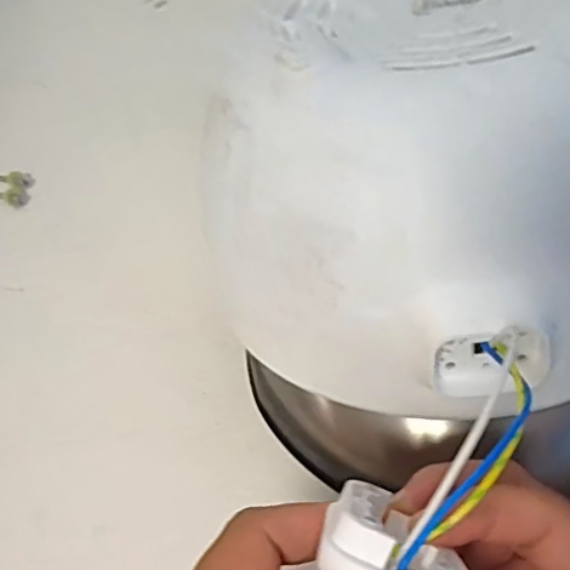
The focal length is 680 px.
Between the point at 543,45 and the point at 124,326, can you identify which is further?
the point at 124,326

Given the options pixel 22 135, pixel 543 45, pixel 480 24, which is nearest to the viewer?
pixel 543 45

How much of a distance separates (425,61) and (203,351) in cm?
19.2

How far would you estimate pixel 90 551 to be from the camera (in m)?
0.318

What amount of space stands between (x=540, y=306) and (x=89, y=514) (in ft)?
0.763

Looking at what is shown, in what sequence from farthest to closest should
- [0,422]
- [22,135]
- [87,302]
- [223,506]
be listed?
[22,135] → [87,302] → [0,422] → [223,506]

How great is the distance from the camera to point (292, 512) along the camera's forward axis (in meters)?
0.190

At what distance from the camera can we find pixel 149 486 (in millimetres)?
335

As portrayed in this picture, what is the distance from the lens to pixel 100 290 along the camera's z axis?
411 mm

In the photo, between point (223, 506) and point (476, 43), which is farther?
point (223, 506)

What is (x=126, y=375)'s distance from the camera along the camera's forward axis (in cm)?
37.5

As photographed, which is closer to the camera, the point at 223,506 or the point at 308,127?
the point at 308,127

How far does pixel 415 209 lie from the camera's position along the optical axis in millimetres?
226

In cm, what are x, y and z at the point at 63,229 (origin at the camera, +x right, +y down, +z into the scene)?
(-13.1, -2.9, 44.4)

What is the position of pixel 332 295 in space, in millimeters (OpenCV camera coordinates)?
(18, 5, 248)

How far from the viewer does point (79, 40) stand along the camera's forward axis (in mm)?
538

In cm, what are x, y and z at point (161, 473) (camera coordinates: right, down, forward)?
(-6.1, 9.6, 33.9)

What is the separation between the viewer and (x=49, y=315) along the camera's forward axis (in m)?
0.405

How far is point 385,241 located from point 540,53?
77mm

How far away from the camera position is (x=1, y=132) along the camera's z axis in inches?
19.49

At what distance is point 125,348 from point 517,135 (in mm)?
243

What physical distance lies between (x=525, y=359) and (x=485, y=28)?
11.9cm

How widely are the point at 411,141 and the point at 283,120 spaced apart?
48 mm
